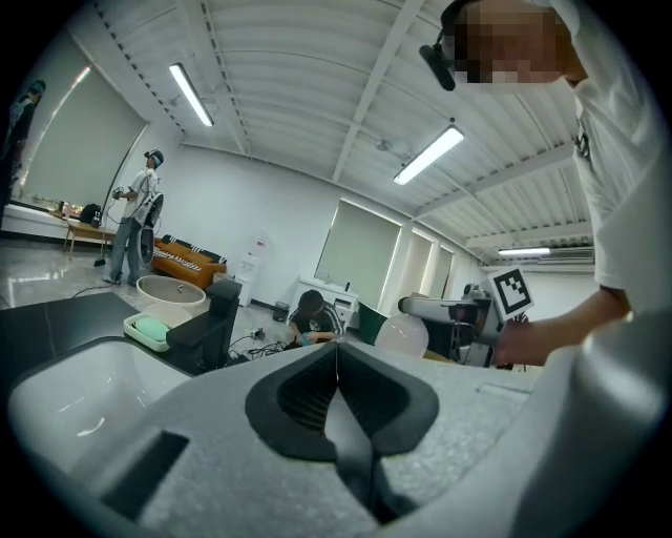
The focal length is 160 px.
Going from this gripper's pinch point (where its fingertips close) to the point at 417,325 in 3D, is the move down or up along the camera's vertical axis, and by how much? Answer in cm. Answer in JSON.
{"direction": "down", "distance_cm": 3.1}

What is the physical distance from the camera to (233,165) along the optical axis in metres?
2.69

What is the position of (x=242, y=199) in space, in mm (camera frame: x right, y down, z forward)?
(-1910, -1329, 2768)

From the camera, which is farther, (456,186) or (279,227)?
(279,227)

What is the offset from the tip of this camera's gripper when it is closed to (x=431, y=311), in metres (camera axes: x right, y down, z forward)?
(0.116, 0.008, 0.078)

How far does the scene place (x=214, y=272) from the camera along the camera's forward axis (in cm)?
236.9

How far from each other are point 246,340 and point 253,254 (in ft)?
4.96

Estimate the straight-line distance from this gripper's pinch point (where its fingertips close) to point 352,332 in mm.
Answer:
3117

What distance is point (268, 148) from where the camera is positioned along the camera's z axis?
261.3 centimetres

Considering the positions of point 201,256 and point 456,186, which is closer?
point 456,186

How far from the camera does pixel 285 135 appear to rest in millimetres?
2158

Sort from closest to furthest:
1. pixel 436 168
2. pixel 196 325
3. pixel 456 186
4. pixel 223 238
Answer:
1. pixel 196 325
2. pixel 436 168
3. pixel 456 186
4. pixel 223 238

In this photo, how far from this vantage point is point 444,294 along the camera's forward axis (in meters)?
3.93

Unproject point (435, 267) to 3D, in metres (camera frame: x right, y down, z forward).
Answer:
(2.480, 0.055, 3.645)

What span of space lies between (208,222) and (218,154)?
158.0 centimetres

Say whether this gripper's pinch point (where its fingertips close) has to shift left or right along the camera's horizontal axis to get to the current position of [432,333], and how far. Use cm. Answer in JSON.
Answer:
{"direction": "right", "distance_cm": 13.4}

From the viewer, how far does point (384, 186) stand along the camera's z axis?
9.435 ft

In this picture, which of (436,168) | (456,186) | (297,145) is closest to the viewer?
(436,168)

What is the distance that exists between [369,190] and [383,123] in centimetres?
153.7

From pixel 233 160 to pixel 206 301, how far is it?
291.1 centimetres

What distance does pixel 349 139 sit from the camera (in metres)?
1.80

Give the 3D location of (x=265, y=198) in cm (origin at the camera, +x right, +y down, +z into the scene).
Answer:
(-144.0, -134.4, 286.9)

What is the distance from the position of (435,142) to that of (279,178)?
2.81m

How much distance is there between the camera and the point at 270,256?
2.91m

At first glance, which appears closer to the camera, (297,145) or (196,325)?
(196,325)

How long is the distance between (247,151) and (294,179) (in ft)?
3.80

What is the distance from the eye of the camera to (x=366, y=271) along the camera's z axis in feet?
11.20
